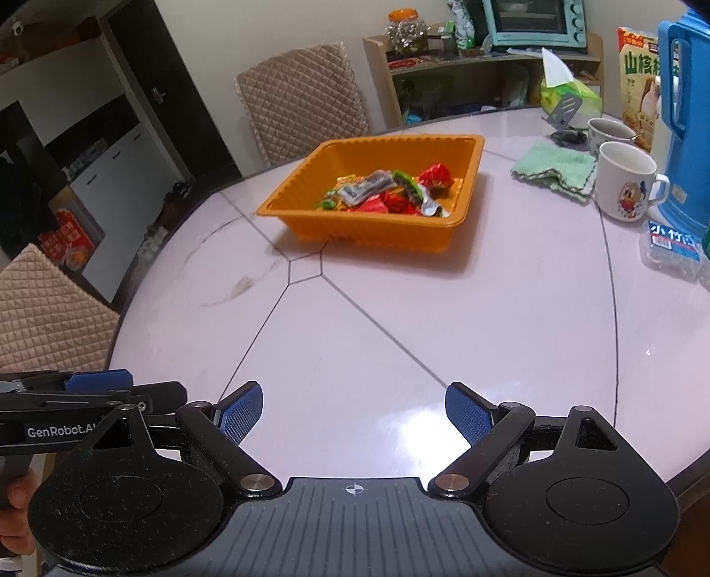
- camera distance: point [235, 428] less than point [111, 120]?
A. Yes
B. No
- A
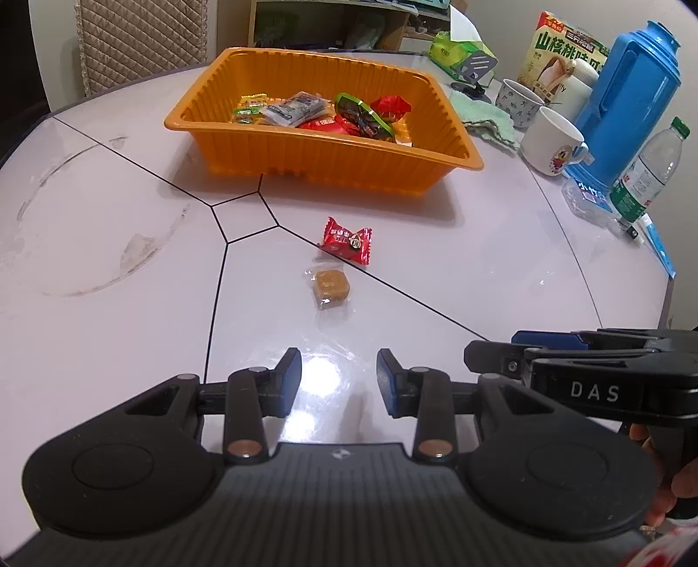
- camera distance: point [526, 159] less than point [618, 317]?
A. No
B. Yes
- A
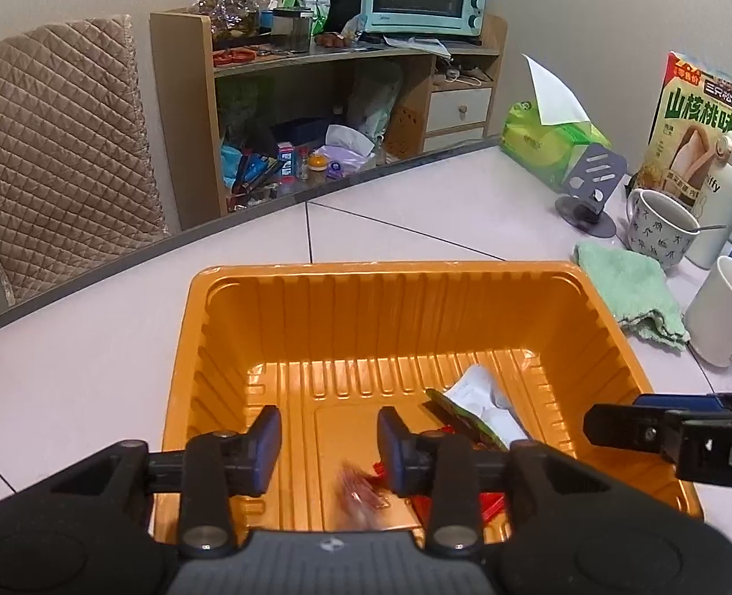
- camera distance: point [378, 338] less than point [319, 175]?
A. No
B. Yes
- B
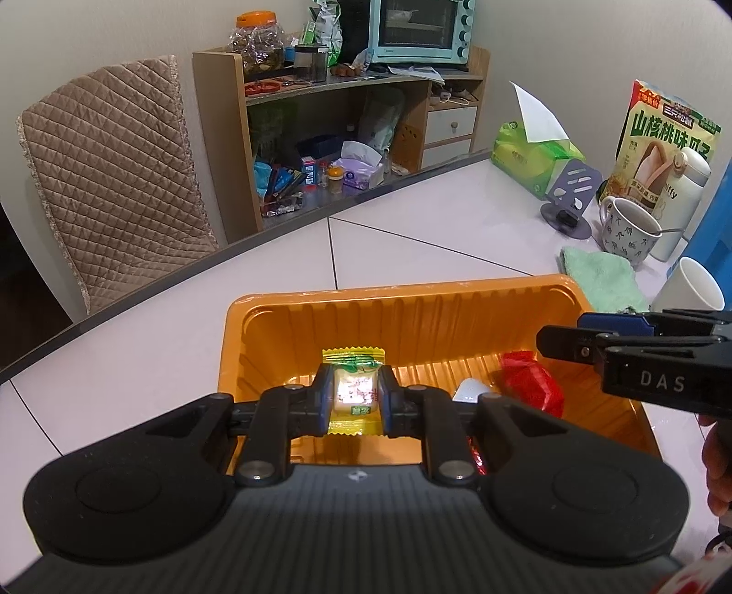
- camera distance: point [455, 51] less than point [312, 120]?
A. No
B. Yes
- B
